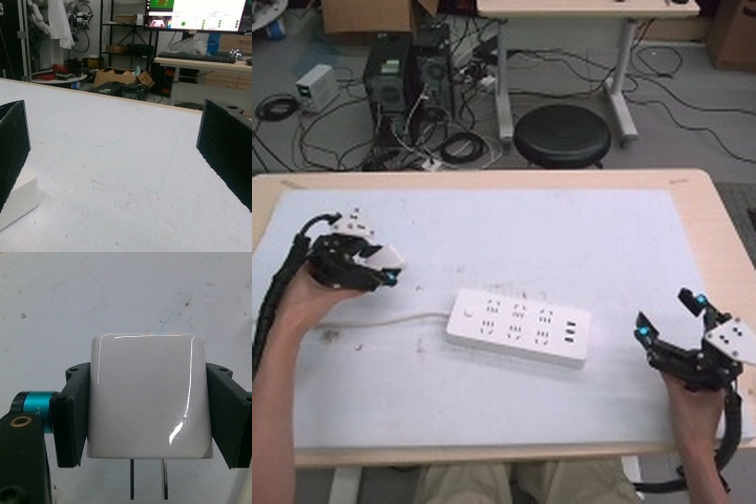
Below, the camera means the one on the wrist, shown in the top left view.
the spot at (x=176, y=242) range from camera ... 17.6 cm
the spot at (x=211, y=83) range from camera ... 229.5 cm
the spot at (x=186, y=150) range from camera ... 30.8 cm
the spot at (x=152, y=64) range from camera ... 282.0 cm
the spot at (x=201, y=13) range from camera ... 153.3 cm
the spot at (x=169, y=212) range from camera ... 20.3 cm
